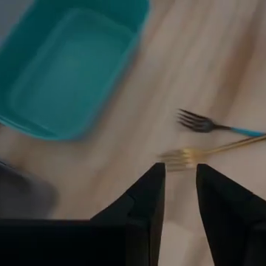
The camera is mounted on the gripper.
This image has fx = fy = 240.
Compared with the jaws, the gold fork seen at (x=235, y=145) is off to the right.
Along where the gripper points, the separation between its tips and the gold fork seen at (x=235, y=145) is 198 millimetres.
